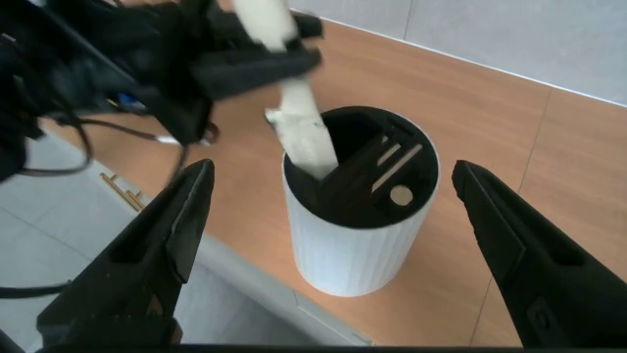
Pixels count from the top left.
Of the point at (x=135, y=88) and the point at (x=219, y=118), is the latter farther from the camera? Yes
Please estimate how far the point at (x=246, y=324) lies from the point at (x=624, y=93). 1125 millimeters
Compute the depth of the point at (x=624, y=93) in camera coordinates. 531 millimeters
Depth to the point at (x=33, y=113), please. 251 millimeters
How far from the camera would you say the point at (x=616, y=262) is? 398 millimeters
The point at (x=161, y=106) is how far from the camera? 225 millimeters
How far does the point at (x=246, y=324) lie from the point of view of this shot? 1080 millimeters
